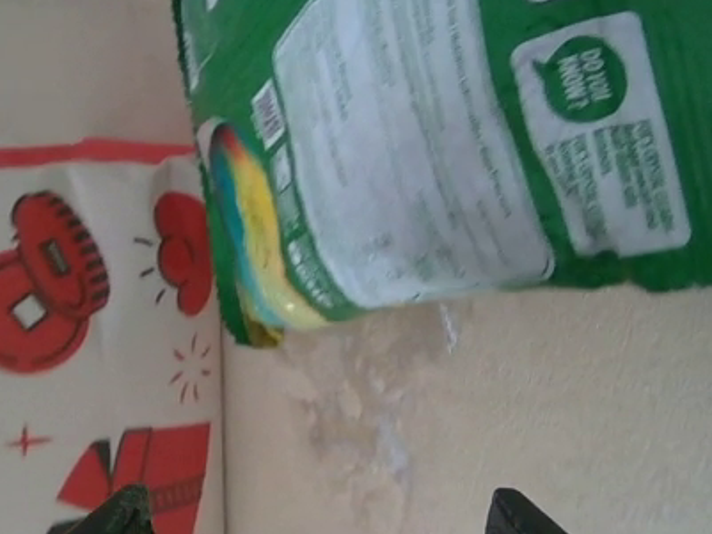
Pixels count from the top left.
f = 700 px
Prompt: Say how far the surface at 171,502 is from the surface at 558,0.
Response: ~20.0cm

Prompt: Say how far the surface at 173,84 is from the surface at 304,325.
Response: ~12.5cm

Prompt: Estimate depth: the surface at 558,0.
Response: ~8.4cm

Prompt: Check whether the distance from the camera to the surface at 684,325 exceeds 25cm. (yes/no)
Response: no

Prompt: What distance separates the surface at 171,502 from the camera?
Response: ~22.8cm

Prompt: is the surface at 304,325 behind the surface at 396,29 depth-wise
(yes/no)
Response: yes

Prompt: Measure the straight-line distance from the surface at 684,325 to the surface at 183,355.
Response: ~15.1cm

